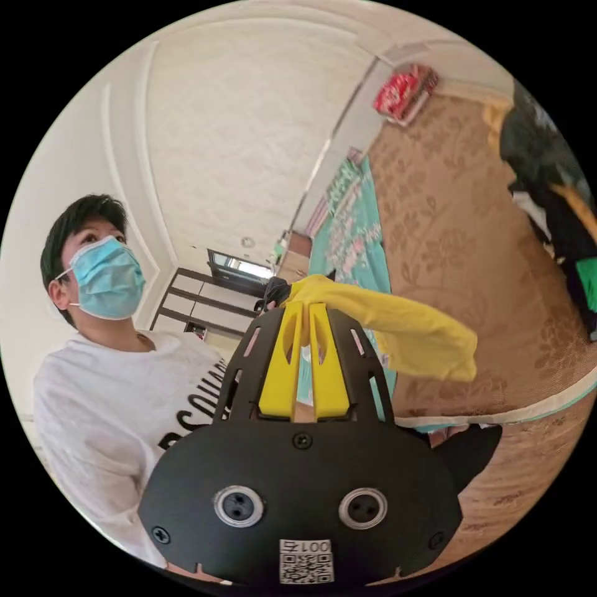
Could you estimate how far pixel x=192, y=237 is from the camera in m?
3.02
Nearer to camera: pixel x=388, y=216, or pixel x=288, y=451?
pixel x=288, y=451
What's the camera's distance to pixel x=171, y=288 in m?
3.83
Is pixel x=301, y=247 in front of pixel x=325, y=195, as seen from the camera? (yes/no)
no
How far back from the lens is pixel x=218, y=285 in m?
4.29
